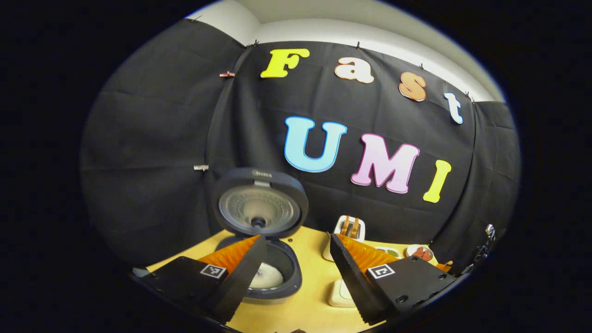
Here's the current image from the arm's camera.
<question>Between point (240, 107) and point (355, 82), which is at greater depth?</question>
<answer>point (240, 107)</answer>
<question>Between point (255, 263) and point (355, 83), which is at greater depth?</question>
<answer>point (355, 83)</answer>
<question>Between point (184, 220) and point (345, 247), which is at greater depth?</question>
<answer>point (184, 220)</answer>
<question>Report the depth value at point (179, 199). In cm, please. Just the number.</question>
<answer>67.2</answer>
<question>how far is it point (355, 82) to point (255, 263)
In cm, please. Just the number.</question>
<answer>92.8</answer>
<question>Please compute the straight-line distance between point (355, 83) and point (184, 220). In cm, please. Just the number.</question>
<answer>141.1</answer>
